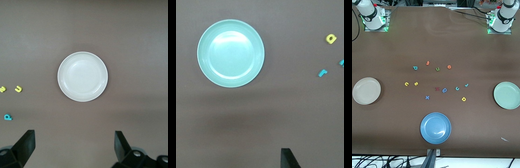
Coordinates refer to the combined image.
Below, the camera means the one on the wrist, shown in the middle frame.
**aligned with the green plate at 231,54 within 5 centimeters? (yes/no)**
no

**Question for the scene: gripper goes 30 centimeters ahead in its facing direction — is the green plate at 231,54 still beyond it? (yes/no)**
yes

